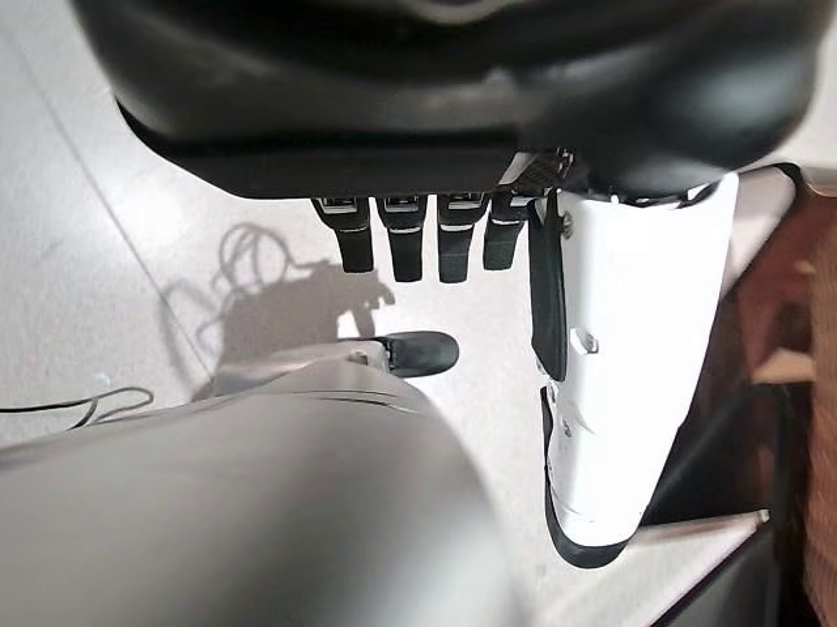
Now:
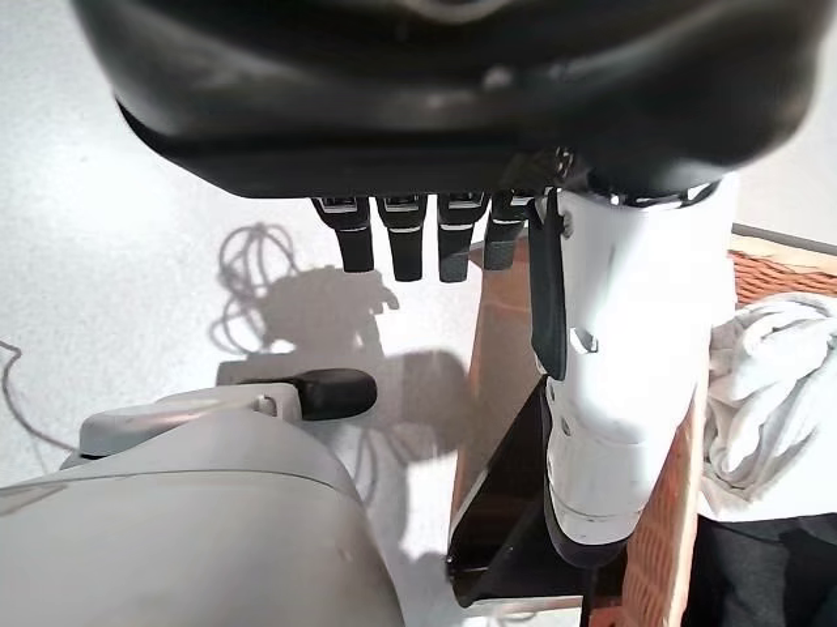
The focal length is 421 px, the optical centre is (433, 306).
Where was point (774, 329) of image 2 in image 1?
out of view
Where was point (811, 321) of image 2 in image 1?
out of view
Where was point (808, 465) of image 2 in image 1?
out of view
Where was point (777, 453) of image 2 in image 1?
out of view
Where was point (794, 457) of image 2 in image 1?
out of view
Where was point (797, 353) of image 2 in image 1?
out of view
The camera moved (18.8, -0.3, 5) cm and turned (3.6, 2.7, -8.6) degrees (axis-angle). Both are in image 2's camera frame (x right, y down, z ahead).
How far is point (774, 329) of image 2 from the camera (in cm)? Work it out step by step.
Match in image 1: out of view, so can't triangulate
Estimated depth ≈ 22.8 cm
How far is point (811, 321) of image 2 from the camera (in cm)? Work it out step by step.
Match in image 1: out of view, so can't triangulate
Estimated depth ≈ 21.1 cm
